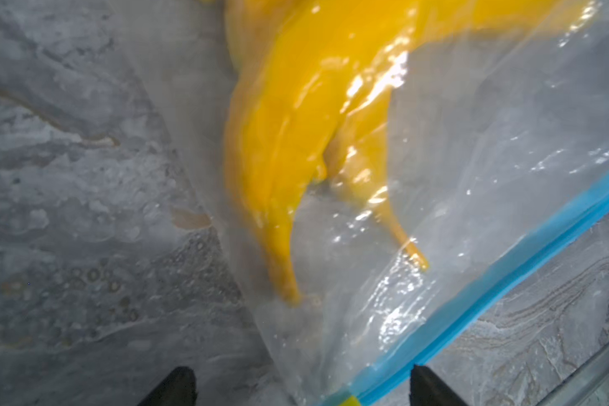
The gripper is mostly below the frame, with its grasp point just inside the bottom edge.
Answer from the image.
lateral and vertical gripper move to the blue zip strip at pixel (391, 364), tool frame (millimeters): right by 45; down by 37
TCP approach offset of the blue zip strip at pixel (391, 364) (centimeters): 3.6
